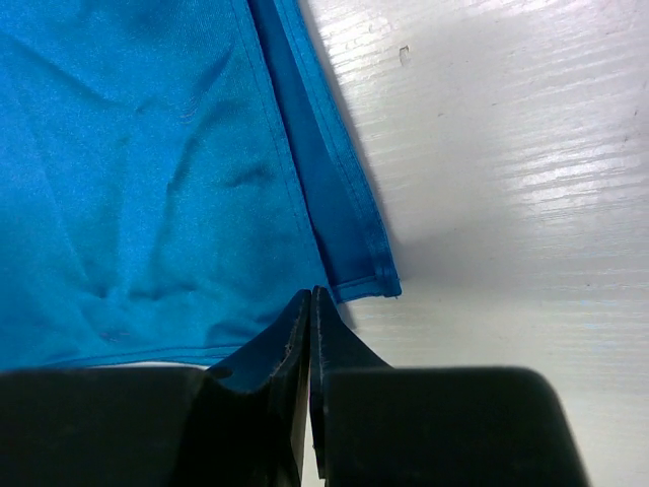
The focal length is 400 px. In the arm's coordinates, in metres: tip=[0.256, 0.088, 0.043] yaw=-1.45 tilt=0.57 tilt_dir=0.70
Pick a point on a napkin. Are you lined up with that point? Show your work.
Napkin: pixel (142, 183)
Spot straight below the gripper: (328, 277)
Error right in the picture ≈ -0.087 m
Error up in the picture ≈ 0.034 m
Picture right, in the arm's axes = (cos(yaw), sin(yaw)) = (cos(-1.45), sin(-1.45)) = (0.121, -0.993)
Picture up, in the arm's axes = (-sin(yaw), cos(yaw)) = (0.993, 0.121)
Move = error right × picture right + error up × picture up = -0.087 × (0.121, -0.993) + 0.034 × (0.993, 0.121) = (0.023, 0.091) m
New position = tip + move = (0.256, 0.088) + (0.023, 0.091) = (0.279, 0.179) m
Distance to move = √(0.023² + 0.091²) = 0.094 m
Lined up (within 0.02 m)? 0.094 ≥ 0.02, so no
